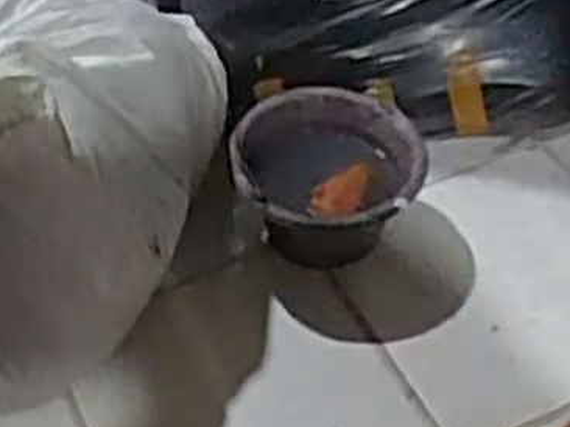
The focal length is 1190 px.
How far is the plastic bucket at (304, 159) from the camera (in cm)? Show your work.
Opposite edges: (229, 161), (429, 161)
Physical size ≈ 28.5 cm
Size in the image = 429 − 229 = 200 px
Depth = focal length × physical size ÷ size in the image = 1190 × 28.5 ÷ 200 = 169.6 cm
